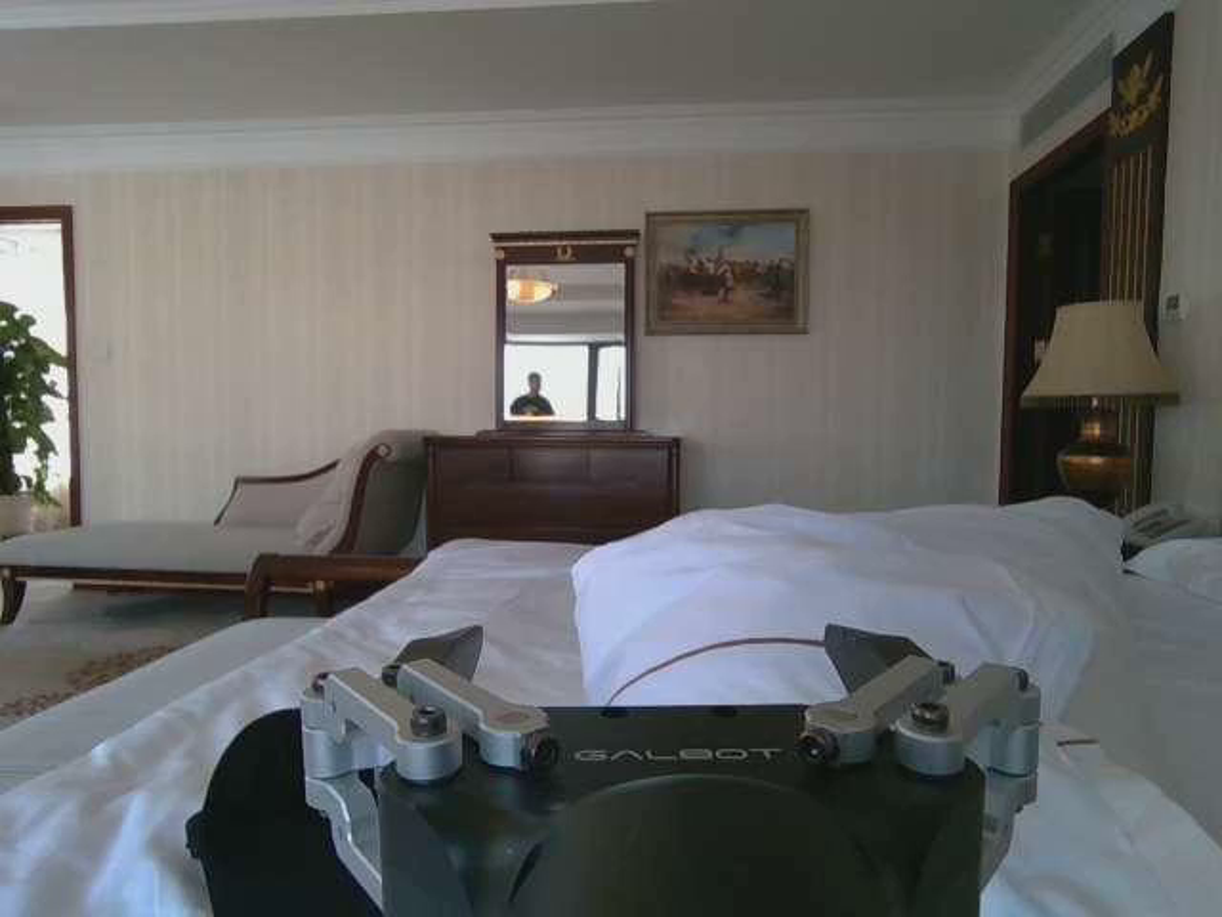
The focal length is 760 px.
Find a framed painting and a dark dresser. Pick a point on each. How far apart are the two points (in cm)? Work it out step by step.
Framed painting: pixel (728, 272), depth ≈ 373.6 cm
Dark dresser: pixel (587, 488), depth ≈ 337.7 cm
Difference across the image ≈ 126.6 cm
Depth difference = 373.6 - 337.7 = 35.9 cm
Total distance = √(difference across the image² + depth difference²) = √(126.6² + 35.9²) = 131.6 cm
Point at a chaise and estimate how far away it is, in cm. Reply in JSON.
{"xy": [354, 505], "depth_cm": 322.1}
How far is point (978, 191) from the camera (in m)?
3.609
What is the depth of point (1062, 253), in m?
3.407
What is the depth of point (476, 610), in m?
1.233
